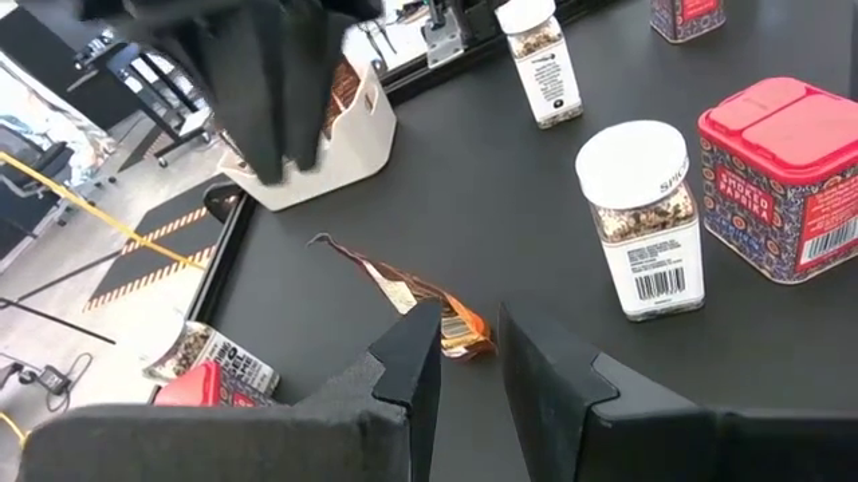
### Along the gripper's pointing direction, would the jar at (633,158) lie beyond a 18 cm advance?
no

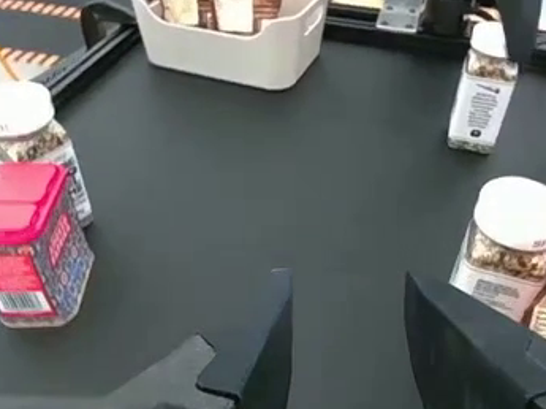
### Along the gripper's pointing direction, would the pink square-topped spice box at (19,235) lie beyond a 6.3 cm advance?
yes

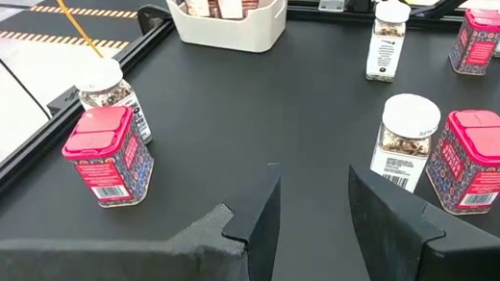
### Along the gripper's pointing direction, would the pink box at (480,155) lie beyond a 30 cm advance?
no

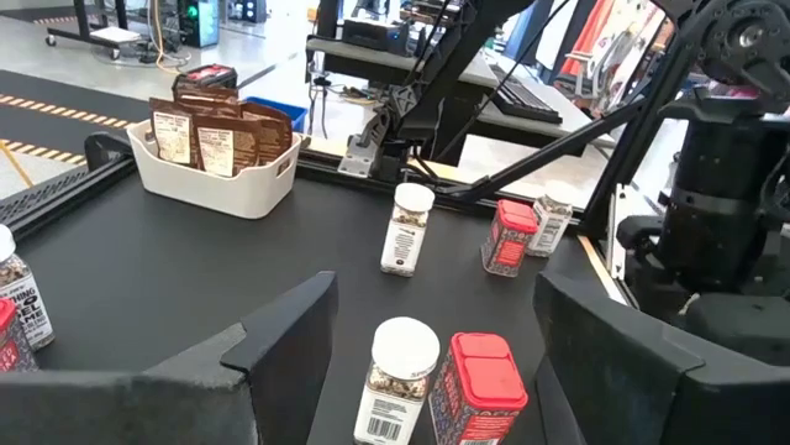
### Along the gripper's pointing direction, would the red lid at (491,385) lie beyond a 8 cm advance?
yes

